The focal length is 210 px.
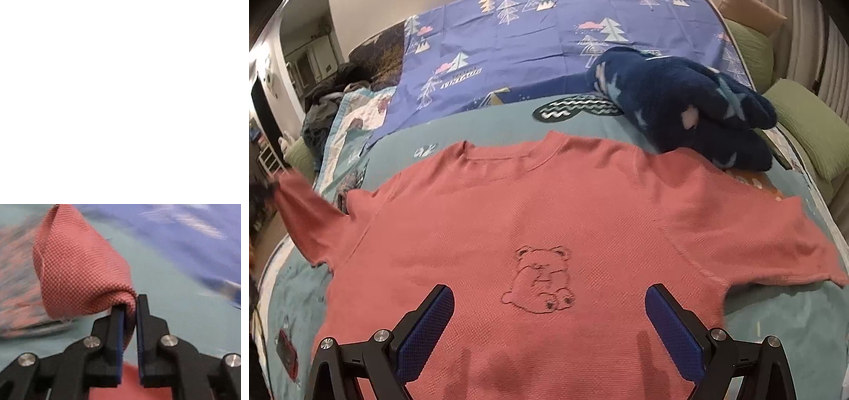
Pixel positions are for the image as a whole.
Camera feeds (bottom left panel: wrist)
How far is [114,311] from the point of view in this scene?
0.10 meters

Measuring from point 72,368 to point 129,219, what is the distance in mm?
542

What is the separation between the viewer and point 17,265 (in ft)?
1.15

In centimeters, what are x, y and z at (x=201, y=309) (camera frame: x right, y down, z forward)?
(15.0, 1.9, 37.2)

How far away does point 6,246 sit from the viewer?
1.210 ft

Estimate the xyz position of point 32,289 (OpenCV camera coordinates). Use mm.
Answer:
(-145, -15, 325)

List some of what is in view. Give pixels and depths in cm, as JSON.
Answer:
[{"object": "folded patterned garment", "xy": [2, 279], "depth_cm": 31.8}]

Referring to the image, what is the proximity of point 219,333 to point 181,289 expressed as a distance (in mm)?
116

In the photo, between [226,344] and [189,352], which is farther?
[226,344]

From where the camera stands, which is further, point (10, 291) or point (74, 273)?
point (10, 291)

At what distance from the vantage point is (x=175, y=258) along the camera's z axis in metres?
0.55

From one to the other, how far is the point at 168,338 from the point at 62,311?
6.1cm

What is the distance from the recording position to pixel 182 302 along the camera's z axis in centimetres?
37.4

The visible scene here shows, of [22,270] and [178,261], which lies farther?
[178,261]

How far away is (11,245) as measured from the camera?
376 mm

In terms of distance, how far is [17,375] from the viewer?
6.6cm

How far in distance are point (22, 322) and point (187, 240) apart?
1.684ft

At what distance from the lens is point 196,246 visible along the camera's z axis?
1.935 feet
